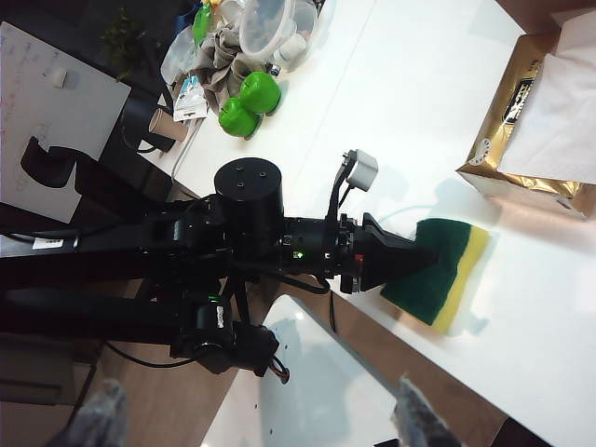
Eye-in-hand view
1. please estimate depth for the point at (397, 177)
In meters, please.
Around 0.524 m.
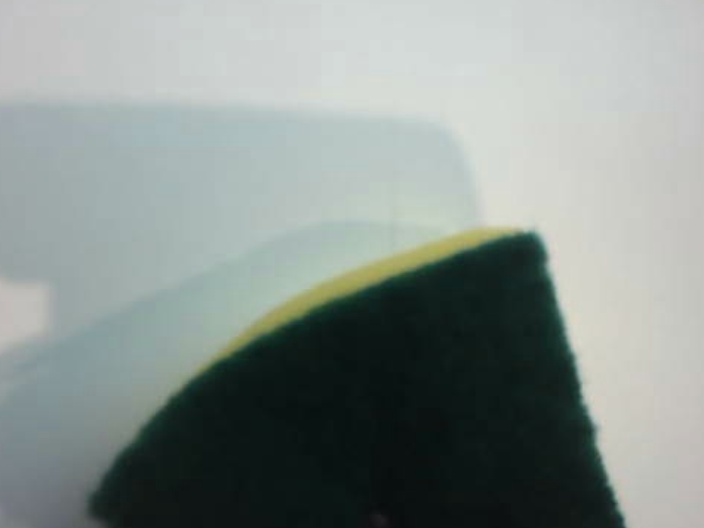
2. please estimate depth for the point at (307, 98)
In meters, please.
Around 0.116 m.
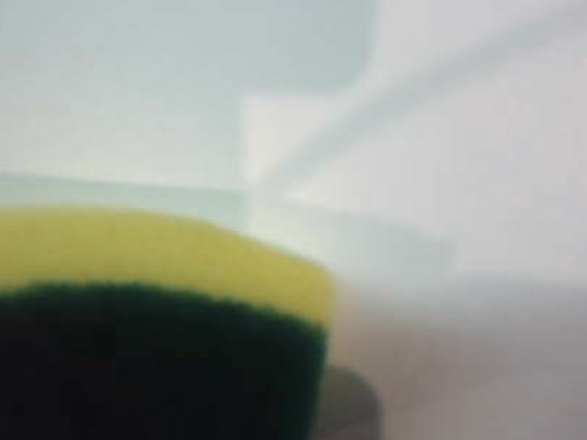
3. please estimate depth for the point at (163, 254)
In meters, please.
Around 0.108 m.
